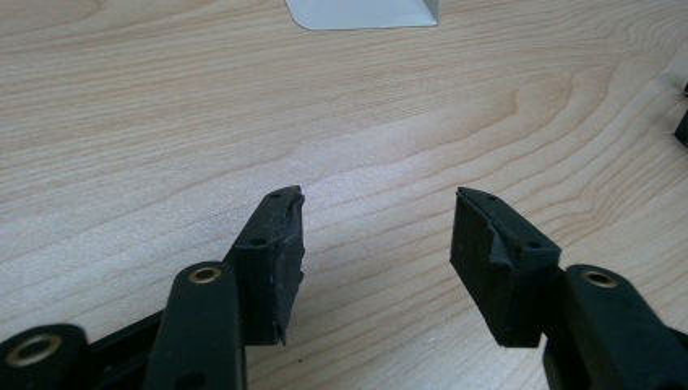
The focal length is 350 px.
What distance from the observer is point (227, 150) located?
13.4cm

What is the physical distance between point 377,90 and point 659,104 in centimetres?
20.2

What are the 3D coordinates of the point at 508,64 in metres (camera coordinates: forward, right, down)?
(0.206, 0.097, -0.077)

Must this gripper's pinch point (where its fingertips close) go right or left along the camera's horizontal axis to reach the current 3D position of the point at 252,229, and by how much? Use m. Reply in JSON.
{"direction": "left", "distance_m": 0.030}

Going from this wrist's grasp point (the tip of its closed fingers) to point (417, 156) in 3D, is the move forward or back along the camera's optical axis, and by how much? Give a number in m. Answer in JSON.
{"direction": "forward", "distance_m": 0.044}

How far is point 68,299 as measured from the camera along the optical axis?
10.1 cm

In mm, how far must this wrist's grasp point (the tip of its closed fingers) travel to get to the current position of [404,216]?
32

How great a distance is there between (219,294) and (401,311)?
79 millimetres

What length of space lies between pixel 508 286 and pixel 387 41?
152 millimetres

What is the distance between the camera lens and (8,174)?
111 mm

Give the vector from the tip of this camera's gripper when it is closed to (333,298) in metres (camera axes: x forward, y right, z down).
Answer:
(0.007, -0.013, 0.028)

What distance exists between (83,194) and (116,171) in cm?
1.2

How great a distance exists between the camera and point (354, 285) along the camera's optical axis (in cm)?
12.4

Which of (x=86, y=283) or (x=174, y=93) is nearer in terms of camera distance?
(x=86, y=283)

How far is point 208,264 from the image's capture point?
7.2cm

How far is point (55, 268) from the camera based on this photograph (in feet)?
0.339

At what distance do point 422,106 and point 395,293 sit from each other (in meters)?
0.093

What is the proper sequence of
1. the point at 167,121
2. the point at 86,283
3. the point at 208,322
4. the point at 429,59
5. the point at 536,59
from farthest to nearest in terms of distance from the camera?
the point at 536,59, the point at 429,59, the point at 167,121, the point at 86,283, the point at 208,322

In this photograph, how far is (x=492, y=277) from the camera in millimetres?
81

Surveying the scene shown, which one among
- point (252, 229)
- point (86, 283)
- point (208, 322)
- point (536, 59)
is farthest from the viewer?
point (536, 59)

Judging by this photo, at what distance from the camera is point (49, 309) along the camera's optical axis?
9.9cm

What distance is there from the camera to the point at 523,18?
0.234m

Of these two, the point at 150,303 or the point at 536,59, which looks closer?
the point at 150,303

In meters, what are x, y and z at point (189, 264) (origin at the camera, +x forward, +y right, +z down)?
(0.113, -0.050, 0.022)

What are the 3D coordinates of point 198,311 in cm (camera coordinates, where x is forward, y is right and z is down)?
(5.9, -2.4, 1.9)

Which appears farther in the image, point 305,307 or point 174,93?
point 174,93

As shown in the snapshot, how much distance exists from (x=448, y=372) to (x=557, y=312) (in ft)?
0.207
